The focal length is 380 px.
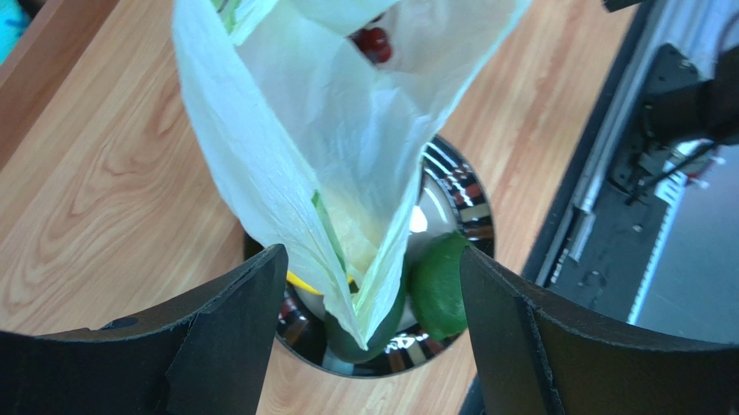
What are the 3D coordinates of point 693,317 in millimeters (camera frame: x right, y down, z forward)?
(400, 134, 464)

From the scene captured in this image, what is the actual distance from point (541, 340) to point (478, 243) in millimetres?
281

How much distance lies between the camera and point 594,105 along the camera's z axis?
432 millimetres

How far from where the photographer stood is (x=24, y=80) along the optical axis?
23.9 centimetres

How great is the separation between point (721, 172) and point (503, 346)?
0.58m

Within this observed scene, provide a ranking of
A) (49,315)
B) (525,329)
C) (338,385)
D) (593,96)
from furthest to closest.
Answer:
(593,96), (338,385), (49,315), (525,329)

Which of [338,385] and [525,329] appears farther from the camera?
[338,385]

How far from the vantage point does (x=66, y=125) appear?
0.27 metres

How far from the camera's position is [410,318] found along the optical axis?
13.31 inches

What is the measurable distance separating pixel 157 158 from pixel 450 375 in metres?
0.33

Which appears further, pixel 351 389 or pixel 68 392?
pixel 351 389

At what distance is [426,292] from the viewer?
29.1 centimetres

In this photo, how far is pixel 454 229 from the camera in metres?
0.35

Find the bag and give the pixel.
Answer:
(286, 156)

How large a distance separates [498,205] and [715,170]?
0.34m

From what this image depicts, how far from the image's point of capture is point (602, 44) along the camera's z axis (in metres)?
0.44

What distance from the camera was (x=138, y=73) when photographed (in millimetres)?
289

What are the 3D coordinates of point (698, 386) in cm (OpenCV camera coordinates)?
(3.8, 2.1, 4.4)
